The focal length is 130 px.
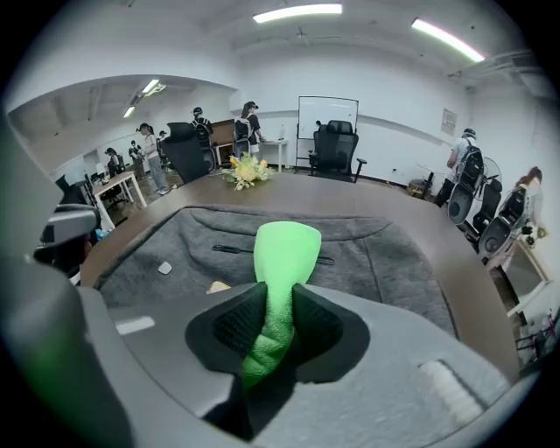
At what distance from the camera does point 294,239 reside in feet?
0.374

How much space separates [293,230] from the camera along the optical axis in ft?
0.386

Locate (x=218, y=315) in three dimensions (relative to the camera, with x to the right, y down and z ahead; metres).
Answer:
(-0.037, 0.057, 0.064)

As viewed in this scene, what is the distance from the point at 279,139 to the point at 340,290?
3.571 meters

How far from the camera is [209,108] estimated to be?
9.697 ft

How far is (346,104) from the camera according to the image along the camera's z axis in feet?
6.284

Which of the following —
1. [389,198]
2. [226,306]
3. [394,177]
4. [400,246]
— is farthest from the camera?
[394,177]

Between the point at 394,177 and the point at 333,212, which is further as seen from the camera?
the point at 394,177

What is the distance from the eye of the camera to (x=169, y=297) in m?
0.127

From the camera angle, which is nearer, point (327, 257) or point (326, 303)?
point (326, 303)

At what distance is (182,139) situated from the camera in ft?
3.056

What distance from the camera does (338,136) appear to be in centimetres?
146.2

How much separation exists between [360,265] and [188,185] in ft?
2.310

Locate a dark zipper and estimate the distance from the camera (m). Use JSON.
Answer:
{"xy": [230, 250], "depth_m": 0.182}

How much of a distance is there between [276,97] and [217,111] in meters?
1.821

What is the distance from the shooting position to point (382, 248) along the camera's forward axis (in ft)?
0.430

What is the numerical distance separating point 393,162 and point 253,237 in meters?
3.668

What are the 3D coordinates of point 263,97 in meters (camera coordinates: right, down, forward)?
(-0.416, -2.903, 2.486)
